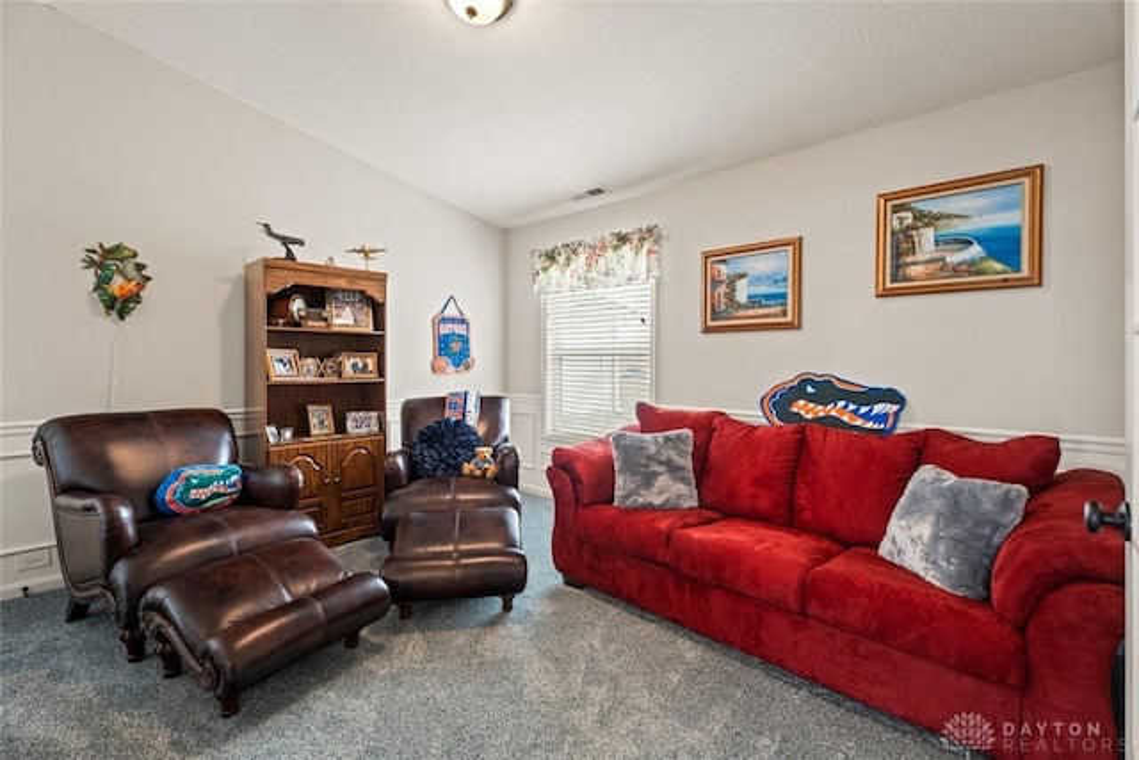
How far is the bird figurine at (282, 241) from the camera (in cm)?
331.2
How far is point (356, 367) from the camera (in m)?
3.681
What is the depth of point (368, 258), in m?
3.772
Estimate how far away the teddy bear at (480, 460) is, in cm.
338.7
